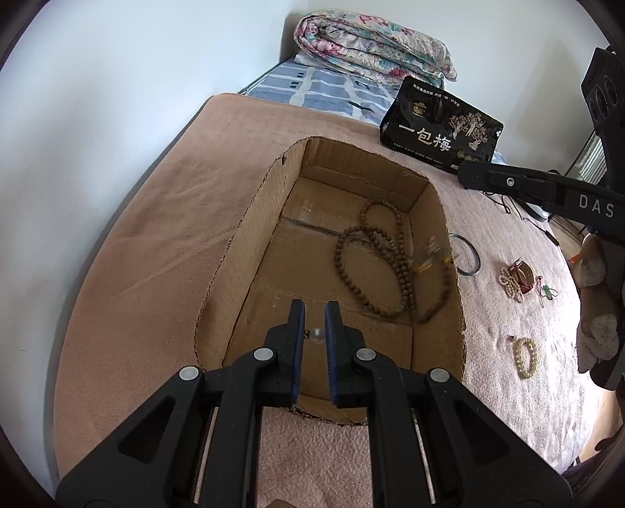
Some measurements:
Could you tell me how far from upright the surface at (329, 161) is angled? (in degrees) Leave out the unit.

5

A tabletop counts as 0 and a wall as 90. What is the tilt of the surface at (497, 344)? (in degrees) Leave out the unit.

0

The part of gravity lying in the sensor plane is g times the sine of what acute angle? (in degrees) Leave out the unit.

36

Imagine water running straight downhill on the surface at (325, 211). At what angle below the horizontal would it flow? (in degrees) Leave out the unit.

2

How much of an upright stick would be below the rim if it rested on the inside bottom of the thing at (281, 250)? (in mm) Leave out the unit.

55

